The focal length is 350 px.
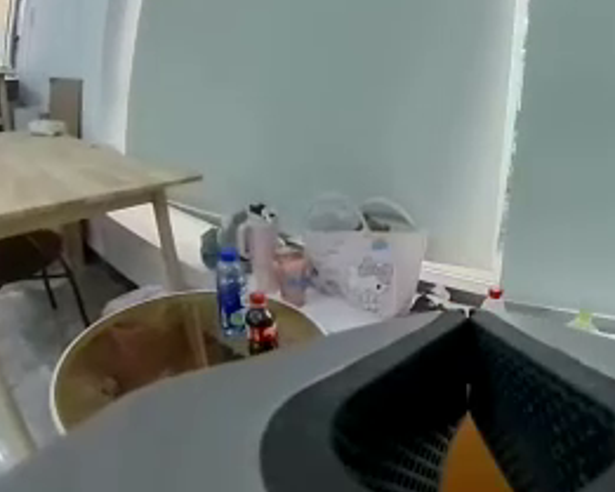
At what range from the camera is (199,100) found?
1.419m

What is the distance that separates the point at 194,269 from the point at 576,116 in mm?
1272

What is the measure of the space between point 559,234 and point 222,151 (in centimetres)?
119.8

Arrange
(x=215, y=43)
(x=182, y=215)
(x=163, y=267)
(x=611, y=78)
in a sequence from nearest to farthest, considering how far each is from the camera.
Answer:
1. (x=611, y=78)
2. (x=215, y=43)
3. (x=163, y=267)
4. (x=182, y=215)

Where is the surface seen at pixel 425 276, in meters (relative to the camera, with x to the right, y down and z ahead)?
(0.345, 0.104, 1.078)

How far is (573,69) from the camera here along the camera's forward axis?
0.561m

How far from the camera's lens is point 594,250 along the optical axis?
0.677m

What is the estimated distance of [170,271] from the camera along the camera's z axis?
127.1 cm

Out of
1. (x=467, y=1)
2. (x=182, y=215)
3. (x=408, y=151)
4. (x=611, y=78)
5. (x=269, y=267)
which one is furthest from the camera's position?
(x=182, y=215)

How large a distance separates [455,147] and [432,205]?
187 mm

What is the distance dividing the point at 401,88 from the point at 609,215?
64.4 centimetres

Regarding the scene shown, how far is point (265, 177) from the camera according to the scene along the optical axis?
51.74 inches

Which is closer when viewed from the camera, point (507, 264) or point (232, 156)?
point (507, 264)

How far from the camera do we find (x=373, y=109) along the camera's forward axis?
96.9cm

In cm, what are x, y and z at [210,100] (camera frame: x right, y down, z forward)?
(-39.7, -53.0, 137.4)

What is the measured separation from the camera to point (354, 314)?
105.9 cm

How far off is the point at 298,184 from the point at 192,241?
0.535m

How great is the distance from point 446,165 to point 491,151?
132 millimetres

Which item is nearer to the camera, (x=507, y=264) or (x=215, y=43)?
(x=507, y=264)

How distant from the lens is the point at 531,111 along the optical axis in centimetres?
65.7

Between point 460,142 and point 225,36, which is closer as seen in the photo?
point 460,142

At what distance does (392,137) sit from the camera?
3.162 ft

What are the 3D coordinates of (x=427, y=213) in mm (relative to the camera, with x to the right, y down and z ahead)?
(331, -84, 986)
